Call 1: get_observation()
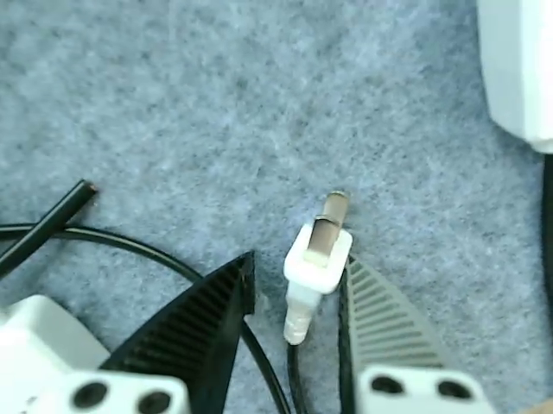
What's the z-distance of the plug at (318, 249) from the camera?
4.2 inches

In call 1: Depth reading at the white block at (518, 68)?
3.1 inches

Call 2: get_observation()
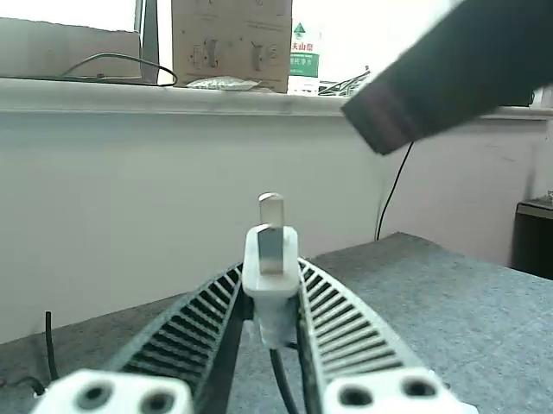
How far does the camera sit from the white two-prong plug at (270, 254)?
4.5 inches

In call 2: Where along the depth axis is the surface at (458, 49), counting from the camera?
3.4 inches

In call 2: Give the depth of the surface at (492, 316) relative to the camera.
18.8 inches

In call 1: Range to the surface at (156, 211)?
4.4 inches

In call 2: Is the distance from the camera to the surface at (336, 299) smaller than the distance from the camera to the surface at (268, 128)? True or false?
True

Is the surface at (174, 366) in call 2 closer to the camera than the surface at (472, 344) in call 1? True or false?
True

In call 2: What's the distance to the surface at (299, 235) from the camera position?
25.1 inches

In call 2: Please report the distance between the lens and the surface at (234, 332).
4.3 inches

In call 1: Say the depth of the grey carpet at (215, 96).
3.8 inches

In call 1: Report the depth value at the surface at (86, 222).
4.4 inches

